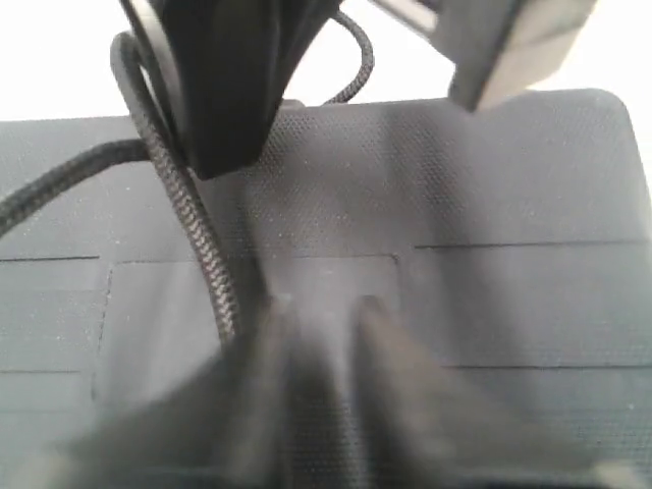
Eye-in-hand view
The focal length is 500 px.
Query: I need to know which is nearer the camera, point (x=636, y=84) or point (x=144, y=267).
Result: Point (x=144, y=267) is the nearer one.
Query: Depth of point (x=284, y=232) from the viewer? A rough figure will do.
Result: About 17 centimetres.
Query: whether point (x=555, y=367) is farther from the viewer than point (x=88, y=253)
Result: no
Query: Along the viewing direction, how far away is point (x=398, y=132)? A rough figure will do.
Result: Around 18 centimetres.
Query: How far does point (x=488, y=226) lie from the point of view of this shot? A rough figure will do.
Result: Estimated at 16 centimetres.
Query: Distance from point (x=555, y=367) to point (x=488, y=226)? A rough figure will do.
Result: It comes to 4 centimetres.
